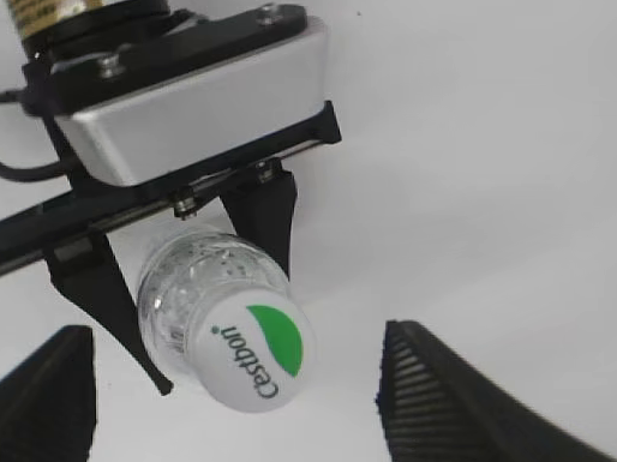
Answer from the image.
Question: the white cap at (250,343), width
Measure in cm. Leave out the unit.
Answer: 2.9

